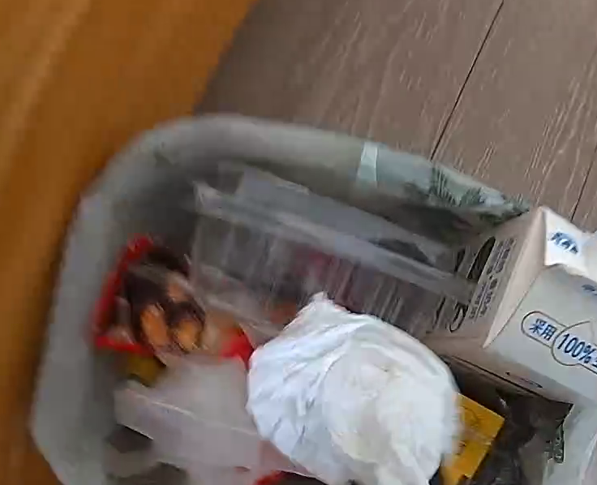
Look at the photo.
- farther from viewpoint the spot at x=584, y=123 vs the spot at x=253, y=159: The spot at x=584, y=123.
- point-to-point distance the spot at x=252, y=127–the spot at x=367, y=123: 207 millimetres.
- nearer the camera, the spot at x=367, y=123 or the spot at x=252, y=127: The spot at x=252, y=127.
- deeper object, the spot at x=350, y=421 vs the spot at x=278, y=133: The spot at x=278, y=133.
- camera depth of the spot at x=324, y=390: 109 millimetres.
- est. distance the spot at x=584, y=123 to the spot at x=278, y=133: 332 millimetres.
- distance between the spot at x=253, y=159 and the spot at x=350, y=421: 143 millimetres.
